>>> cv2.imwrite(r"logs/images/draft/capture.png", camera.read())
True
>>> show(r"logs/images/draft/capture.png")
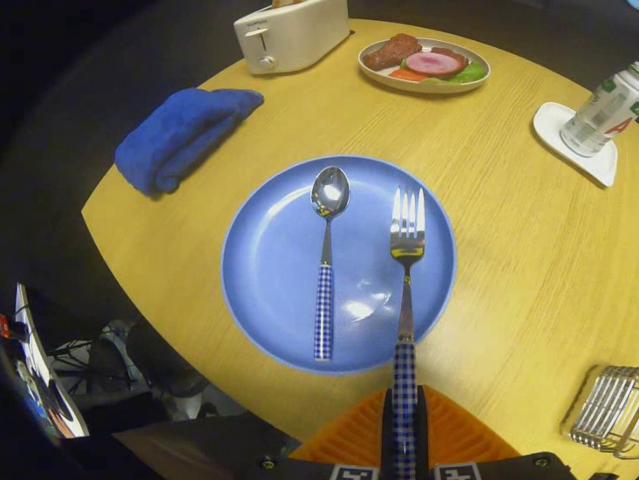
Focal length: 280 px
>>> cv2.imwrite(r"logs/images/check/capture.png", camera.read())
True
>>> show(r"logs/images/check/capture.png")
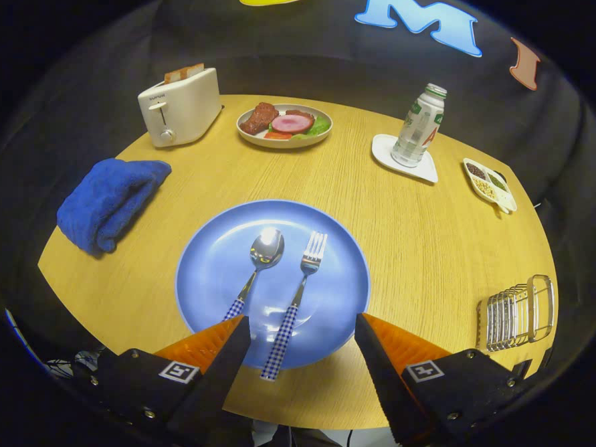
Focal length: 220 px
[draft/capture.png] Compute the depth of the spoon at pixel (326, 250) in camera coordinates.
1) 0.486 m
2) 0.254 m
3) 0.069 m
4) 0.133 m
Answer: 2
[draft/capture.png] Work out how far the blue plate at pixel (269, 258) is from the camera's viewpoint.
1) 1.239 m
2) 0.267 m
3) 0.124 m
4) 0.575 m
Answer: 2
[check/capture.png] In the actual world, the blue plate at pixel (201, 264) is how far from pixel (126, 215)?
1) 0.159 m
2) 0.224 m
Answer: 1
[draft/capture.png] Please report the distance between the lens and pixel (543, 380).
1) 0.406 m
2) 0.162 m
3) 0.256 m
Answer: 2
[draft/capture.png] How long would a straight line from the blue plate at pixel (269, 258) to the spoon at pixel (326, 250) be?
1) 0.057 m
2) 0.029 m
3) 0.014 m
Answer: 1
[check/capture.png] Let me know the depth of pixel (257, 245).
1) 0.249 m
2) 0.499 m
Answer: 1
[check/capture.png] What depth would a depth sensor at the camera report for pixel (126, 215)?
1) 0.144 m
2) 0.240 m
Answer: 2
